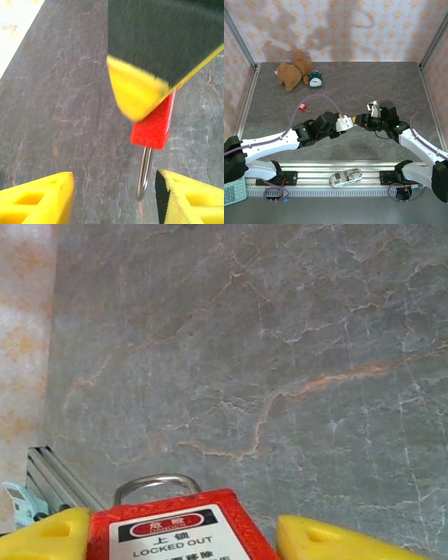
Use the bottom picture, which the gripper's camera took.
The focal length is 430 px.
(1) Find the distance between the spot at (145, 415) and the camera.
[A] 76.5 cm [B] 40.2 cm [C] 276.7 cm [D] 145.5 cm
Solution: [B]
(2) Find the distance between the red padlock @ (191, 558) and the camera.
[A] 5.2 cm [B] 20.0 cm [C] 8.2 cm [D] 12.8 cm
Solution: [C]
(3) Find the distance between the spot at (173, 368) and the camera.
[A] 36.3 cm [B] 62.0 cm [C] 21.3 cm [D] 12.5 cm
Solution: [A]
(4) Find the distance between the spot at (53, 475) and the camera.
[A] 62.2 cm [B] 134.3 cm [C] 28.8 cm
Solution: [A]
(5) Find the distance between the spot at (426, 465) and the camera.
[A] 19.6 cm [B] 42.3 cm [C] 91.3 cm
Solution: [A]
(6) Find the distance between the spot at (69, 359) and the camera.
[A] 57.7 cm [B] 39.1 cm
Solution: [A]
